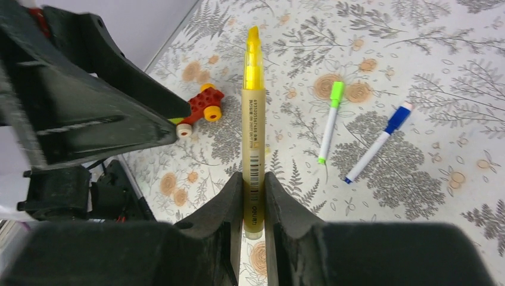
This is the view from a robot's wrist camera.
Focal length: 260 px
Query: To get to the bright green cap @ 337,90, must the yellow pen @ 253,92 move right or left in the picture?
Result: right
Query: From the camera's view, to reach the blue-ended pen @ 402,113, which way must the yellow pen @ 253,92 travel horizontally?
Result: right
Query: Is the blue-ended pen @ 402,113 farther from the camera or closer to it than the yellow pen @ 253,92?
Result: farther
